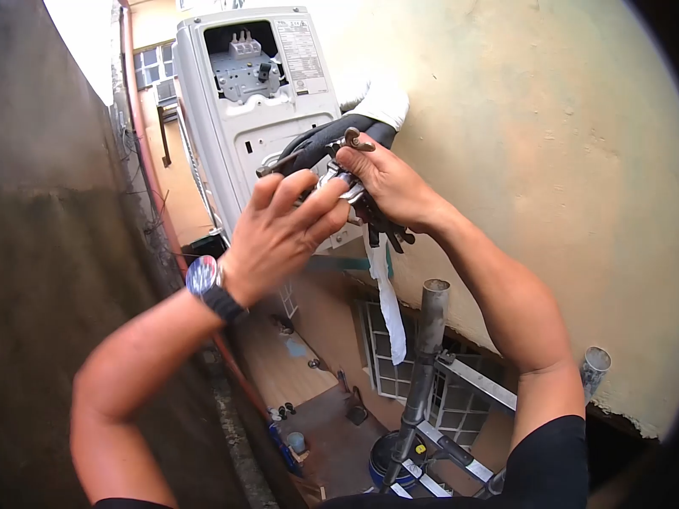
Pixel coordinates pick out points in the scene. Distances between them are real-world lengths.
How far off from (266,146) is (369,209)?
0.166 metres

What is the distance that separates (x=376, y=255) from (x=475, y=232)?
204 millimetres

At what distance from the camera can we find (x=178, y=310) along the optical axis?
0.702ft

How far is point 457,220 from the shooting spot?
0.248 metres

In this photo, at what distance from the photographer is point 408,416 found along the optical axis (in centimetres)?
66.8

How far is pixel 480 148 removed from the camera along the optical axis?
35.0 centimetres

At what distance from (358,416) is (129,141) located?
168.36 inches

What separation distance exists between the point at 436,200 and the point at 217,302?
24.0 centimetres

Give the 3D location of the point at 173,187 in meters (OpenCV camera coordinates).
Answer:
(-1.516, -0.623, 2.003)

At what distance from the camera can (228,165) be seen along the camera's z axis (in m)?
0.307

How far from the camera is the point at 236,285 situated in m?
0.245

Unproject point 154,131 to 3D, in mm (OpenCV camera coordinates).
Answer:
(-1737, -1200, 1832)

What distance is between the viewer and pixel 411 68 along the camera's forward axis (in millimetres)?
365

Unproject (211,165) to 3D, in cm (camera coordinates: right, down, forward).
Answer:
(-17.1, -12.1, 30.8)

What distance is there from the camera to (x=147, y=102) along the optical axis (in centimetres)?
173.2

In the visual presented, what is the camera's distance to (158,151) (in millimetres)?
1911
